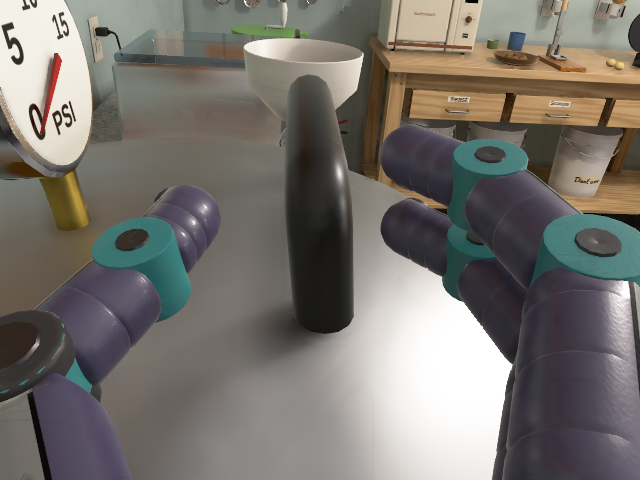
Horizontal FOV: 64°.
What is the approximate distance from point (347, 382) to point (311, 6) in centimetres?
281.6

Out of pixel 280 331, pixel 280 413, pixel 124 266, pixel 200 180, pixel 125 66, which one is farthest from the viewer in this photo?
pixel 125 66

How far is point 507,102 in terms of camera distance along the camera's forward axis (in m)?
2.41

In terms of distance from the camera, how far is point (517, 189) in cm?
8.5

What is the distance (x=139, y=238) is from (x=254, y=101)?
3.573 ft

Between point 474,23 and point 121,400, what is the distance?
8.400 ft

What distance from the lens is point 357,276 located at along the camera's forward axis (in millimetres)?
167

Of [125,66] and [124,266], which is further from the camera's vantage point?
[125,66]

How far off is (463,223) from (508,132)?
2675 mm

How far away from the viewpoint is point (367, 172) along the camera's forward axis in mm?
2916

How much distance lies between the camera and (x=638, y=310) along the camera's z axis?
6.4cm

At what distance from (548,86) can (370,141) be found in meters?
0.98

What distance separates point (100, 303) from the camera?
0.09 meters

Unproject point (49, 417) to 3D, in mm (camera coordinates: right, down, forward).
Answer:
(-36, 23, 67)

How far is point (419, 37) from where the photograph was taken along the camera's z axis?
7.736 feet

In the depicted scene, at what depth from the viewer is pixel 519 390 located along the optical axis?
0.06 metres

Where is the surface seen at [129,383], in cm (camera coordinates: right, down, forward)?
(-4.8, 3.6, 12.8)

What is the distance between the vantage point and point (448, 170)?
0.10m

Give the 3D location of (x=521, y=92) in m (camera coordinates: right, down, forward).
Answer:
(0.928, -0.679, 2.341)

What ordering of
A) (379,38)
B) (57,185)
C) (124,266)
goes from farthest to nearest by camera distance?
(379,38) > (57,185) > (124,266)

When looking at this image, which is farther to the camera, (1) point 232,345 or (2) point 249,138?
(2) point 249,138

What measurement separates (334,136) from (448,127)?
254.1 cm
